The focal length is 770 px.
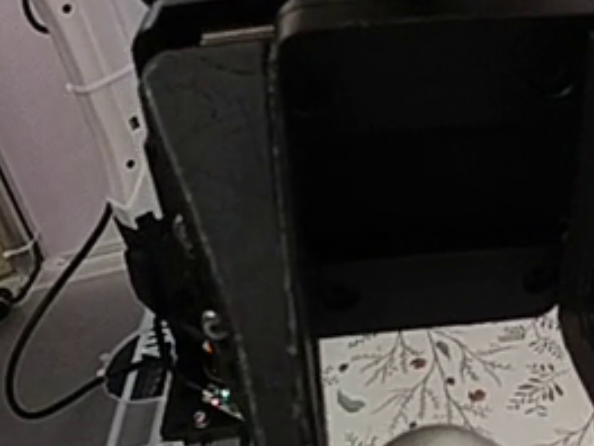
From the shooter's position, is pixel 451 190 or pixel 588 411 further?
pixel 588 411

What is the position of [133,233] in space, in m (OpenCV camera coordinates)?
(-0.110, 0.005, 0.513)

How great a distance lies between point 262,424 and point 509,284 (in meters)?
0.079

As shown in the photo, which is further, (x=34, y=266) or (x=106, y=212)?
(x=34, y=266)

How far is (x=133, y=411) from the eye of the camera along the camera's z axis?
582 mm

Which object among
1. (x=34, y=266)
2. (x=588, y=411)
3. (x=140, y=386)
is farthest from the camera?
(x=34, y=266)

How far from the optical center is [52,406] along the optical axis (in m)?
0.612

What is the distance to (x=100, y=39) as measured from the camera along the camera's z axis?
46.4cm

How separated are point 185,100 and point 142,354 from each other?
0.558m

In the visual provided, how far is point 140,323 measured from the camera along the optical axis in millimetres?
687

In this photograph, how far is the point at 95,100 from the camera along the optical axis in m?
0.476

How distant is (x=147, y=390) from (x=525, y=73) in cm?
52.9

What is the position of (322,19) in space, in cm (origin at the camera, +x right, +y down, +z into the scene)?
(0.3, -3.2, 11.8)

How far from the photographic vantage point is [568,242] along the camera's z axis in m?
0.140

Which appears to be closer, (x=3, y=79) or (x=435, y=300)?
(x=435, y=300)

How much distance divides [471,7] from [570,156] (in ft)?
0.117

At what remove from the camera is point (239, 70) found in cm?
11.0

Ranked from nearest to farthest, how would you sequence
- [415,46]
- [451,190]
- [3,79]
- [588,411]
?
[415,46]
[451,190]
[588,411]
[3,79]

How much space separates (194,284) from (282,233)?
1.435 feet

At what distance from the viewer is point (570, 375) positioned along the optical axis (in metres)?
0.492

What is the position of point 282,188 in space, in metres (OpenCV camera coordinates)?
(-0.002, -0.004, 0.099)

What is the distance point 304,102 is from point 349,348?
1.556 feet

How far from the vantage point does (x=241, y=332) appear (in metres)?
0.089
